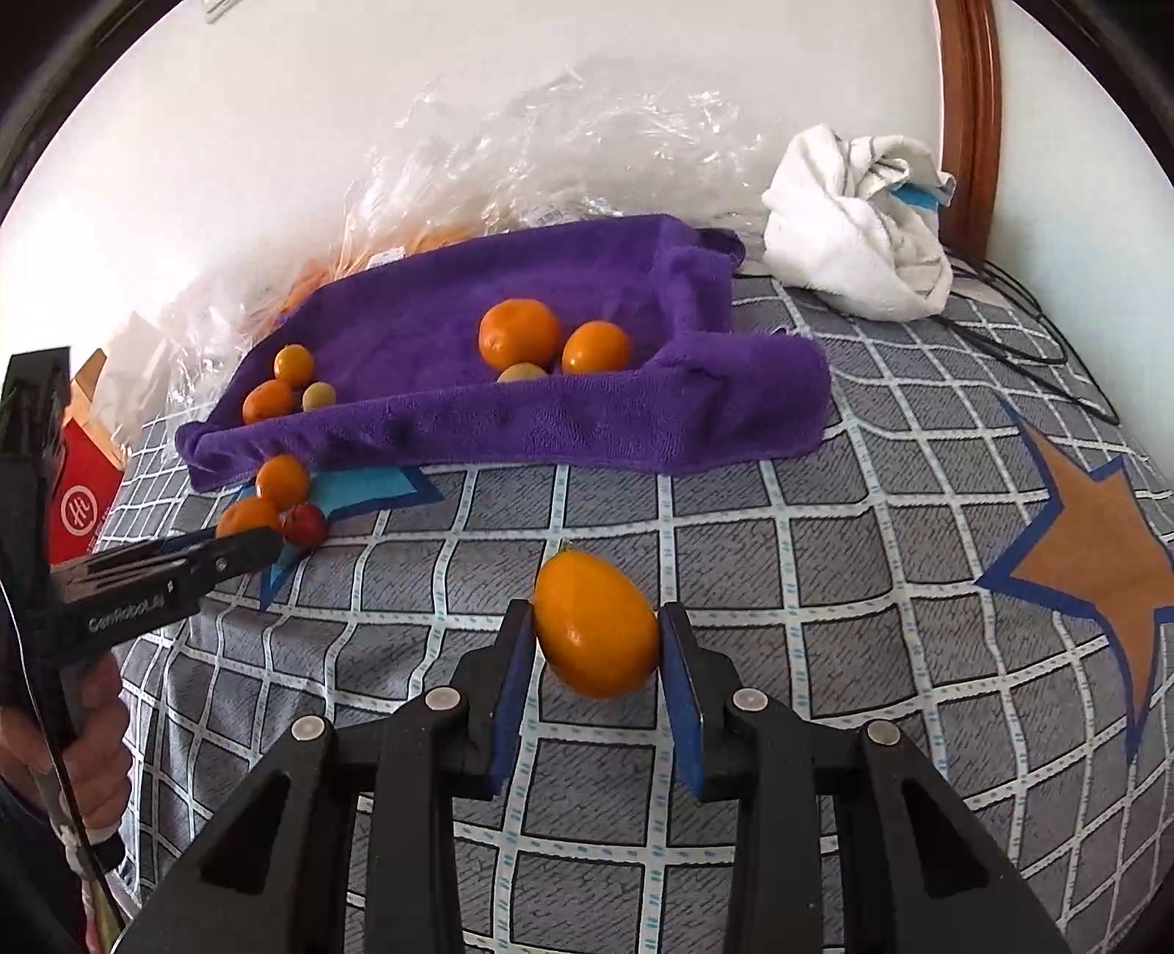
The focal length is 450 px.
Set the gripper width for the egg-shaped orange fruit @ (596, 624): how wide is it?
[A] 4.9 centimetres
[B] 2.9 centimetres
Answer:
B
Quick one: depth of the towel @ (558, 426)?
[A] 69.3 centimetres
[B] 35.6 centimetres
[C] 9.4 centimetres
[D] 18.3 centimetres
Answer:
D
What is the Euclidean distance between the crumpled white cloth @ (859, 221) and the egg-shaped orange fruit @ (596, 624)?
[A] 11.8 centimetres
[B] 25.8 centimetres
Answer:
B
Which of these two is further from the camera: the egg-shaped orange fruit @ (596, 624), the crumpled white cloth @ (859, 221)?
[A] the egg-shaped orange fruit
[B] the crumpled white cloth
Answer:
B
